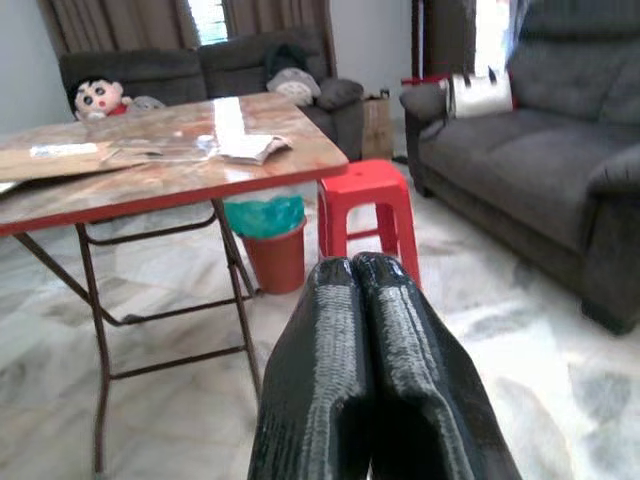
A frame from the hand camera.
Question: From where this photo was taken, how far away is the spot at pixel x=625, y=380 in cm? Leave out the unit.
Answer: 104.4

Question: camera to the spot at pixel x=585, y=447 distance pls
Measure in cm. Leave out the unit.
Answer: 91.2

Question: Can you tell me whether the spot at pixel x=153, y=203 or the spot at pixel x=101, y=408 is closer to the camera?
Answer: spot at pixel x=153, y=203

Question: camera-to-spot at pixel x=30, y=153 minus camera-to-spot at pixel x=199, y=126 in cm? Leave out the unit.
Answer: -24.0

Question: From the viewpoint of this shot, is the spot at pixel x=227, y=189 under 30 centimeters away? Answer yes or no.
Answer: No.

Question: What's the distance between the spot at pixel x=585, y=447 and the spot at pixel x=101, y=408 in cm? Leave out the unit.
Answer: 116.5

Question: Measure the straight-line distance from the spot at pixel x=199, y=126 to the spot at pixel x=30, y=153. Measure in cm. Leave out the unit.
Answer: 34.2

